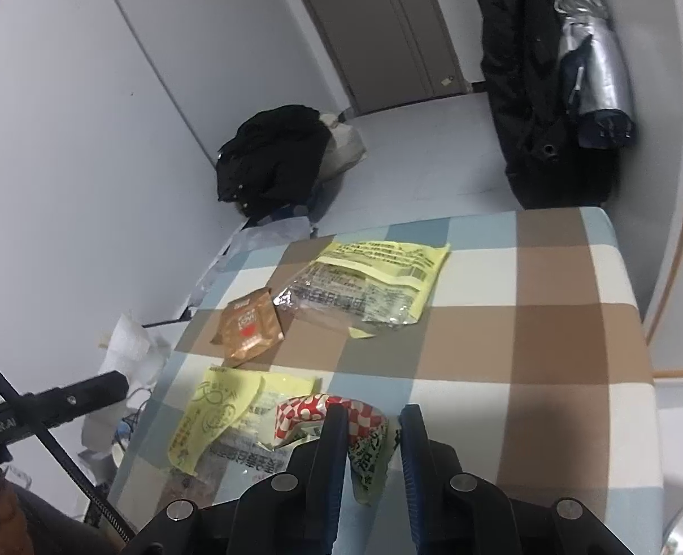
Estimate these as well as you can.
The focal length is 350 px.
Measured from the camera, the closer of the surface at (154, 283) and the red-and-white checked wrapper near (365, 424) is the red-and-white checked wrapper near (365, 424).
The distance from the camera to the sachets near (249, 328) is 33.0 cm.
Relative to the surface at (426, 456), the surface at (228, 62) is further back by 137.0 cm.
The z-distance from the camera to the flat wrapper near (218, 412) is 26.7 cm.
